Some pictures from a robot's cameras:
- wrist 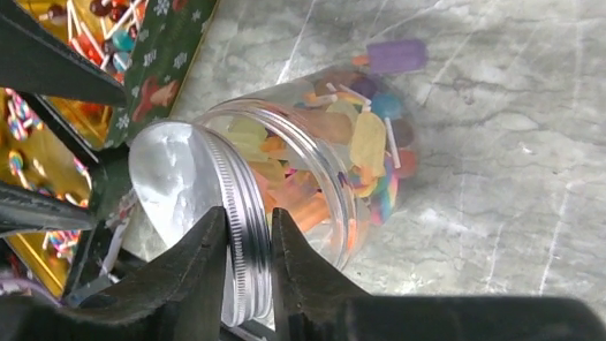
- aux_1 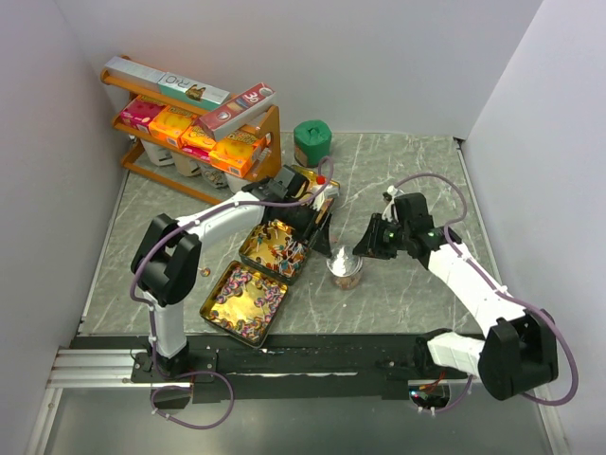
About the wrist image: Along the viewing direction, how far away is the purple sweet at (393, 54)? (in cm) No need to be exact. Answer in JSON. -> {"answer_cm": 22}
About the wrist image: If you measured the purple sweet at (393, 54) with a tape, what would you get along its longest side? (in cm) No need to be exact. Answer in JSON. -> {"answer_cm": 4}
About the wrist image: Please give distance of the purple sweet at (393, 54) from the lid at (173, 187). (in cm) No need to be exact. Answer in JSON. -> {"answer_cm": 13}
